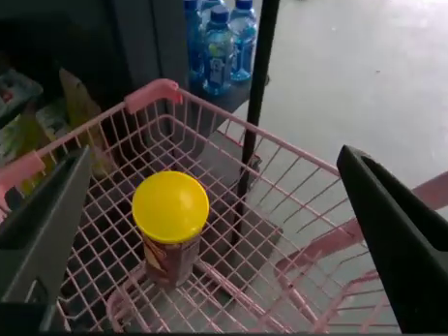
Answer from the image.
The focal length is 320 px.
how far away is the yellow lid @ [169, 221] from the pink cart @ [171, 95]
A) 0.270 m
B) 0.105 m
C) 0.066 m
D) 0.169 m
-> A) 0.270 m
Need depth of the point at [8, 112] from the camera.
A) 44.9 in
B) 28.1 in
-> B) 28.1 in
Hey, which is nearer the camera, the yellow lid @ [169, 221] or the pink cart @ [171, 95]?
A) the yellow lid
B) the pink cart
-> A) the yellow lid
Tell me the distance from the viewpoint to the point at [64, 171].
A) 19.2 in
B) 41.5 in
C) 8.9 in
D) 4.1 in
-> D) 4.1 in
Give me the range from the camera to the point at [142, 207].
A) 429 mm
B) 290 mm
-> B) 290 mm
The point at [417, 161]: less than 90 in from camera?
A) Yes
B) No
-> A) Yes
